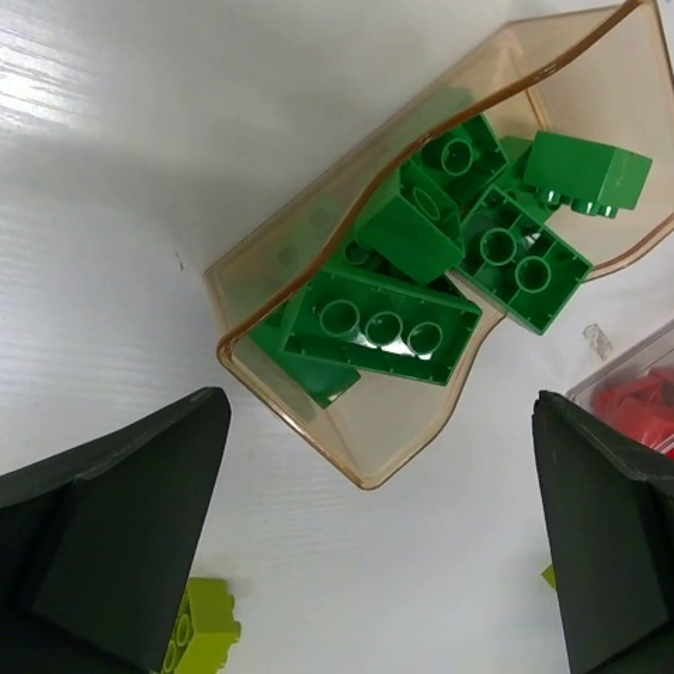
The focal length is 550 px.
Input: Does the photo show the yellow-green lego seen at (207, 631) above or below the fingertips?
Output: below
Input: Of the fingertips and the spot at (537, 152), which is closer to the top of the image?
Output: the spot at (537, 152)
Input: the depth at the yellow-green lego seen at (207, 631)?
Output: approximately 236 mm
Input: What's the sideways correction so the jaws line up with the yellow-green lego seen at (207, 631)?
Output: 74 mm to the left
